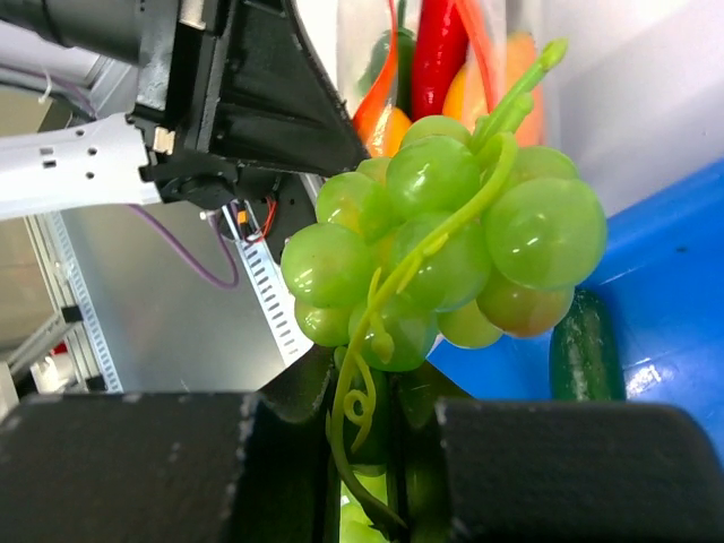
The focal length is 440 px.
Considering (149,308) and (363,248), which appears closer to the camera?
(363,248)

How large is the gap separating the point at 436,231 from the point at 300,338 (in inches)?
16.74

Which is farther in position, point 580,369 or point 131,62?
point 580,369

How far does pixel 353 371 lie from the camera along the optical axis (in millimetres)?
90

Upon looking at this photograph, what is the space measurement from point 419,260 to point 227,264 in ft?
1.609

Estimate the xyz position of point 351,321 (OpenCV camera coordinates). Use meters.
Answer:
(-0.001, 0.013, 0.098)

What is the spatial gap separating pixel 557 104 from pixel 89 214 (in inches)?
27.17

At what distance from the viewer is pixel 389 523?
0.078 m

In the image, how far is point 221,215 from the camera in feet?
1.760

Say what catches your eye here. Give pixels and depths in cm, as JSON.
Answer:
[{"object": "green grapes", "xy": [453, 242], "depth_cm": 8.9}, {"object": "red chili", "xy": [440, 51], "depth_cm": 25.5}]

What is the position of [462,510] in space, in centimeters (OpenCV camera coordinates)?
(0.8, 1.9, 3.3)

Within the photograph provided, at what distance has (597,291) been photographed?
0.330 metres

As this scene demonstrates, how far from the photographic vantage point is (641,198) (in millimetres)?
309

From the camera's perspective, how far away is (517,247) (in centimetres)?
8.7

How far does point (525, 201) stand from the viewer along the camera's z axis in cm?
8.7

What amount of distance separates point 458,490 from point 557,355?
1.051ft

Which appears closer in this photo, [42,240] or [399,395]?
[399,395]

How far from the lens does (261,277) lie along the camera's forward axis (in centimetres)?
51.6
